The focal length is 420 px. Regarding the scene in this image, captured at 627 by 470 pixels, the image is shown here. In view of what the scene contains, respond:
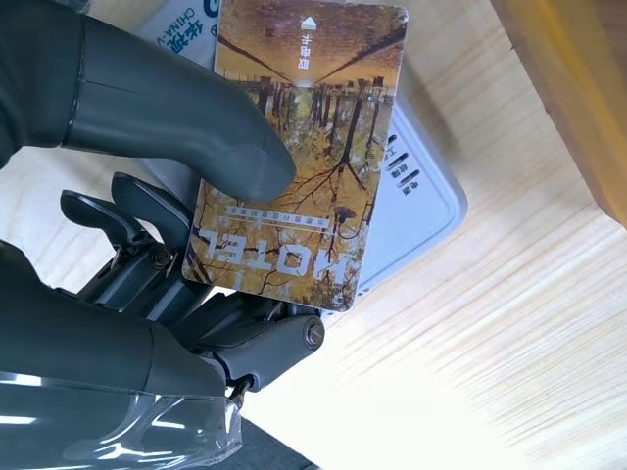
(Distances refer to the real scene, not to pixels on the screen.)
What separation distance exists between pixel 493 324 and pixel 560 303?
1.34 inches

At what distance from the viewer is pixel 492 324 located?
8.76 inches

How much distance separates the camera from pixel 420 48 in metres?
0.16

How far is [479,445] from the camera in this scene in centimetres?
26.4

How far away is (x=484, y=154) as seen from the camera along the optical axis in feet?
0.60

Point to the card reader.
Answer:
[421, 208]

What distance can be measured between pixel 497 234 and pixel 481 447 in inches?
5.87

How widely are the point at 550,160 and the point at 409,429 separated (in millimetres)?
168

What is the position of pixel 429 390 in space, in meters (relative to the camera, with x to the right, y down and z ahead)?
(0.065, 0.087, 0.240)

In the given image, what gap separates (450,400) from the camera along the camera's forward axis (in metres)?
0.24

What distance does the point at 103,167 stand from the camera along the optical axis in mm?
183

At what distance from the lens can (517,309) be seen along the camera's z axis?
0.720 ft

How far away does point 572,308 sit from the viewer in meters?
0.22

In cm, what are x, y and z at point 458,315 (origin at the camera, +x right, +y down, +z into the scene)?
(7.3, 4.1, 21.8)

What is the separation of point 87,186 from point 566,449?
318mm
